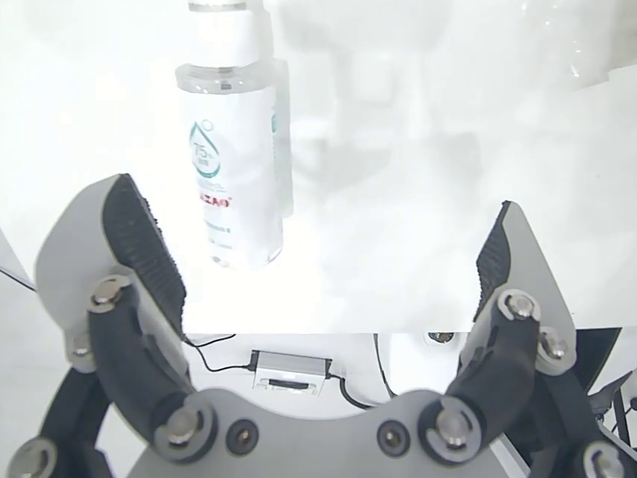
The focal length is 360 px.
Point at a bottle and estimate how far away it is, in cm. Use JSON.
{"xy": [226, 84], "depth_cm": 13.3}
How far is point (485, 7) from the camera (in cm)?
14.7
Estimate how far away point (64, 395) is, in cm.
7.6
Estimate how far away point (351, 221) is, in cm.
20.6
